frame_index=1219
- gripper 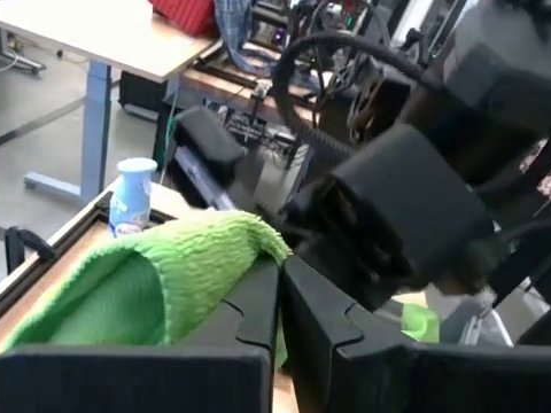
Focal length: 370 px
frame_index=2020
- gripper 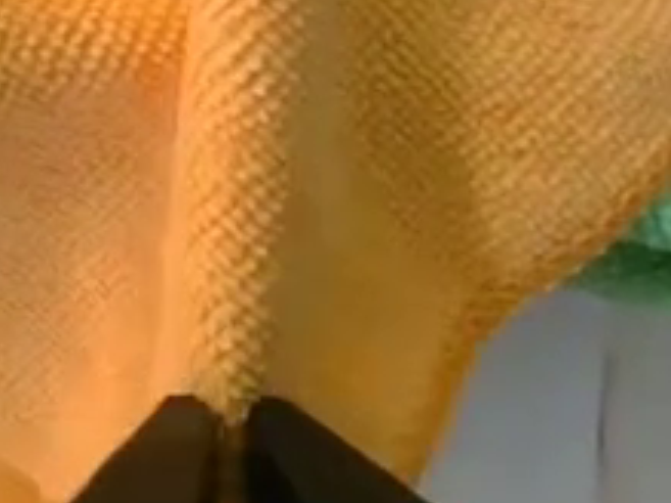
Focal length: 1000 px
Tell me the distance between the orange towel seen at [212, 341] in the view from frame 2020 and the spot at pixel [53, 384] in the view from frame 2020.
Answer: Close to 3.7 cm.
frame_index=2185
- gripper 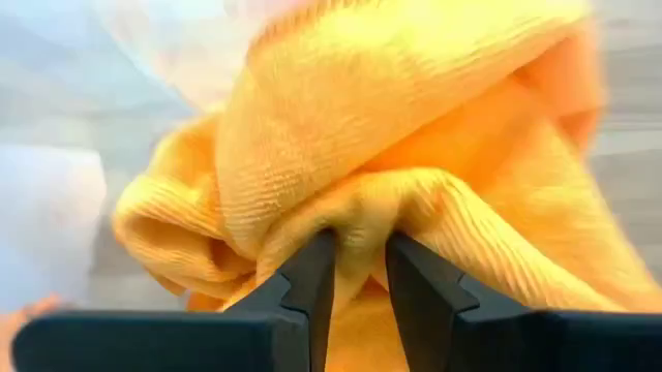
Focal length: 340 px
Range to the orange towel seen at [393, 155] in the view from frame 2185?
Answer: It's roughly 10.0 cm from the lens.
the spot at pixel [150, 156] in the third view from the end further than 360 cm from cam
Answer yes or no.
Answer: No.
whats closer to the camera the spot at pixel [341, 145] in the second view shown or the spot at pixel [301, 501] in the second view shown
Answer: Closer: the spot at pixel [301, 501] in the second view shown
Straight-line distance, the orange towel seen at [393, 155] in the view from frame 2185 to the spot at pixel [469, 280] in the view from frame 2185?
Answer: That's roughly 4.4 cm.
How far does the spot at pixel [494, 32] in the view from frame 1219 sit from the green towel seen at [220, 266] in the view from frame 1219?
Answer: Around 14.0 cm.
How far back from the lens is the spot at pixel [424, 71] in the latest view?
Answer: 8.5 cm.
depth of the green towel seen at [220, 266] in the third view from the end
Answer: 9.1 cm, roughly.
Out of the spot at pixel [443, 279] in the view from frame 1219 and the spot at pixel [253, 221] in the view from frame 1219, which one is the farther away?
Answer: Farther: the spot at pixel [443, 279] in the view from frame 1219
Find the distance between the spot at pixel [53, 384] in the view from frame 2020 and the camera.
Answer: Depth: 12.9 cm.
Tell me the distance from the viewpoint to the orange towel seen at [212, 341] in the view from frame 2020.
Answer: Its depth is about 10.3 cm.
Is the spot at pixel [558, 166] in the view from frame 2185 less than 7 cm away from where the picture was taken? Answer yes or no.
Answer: No.
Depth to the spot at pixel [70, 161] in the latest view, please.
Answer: Depth: 21.7 cm.
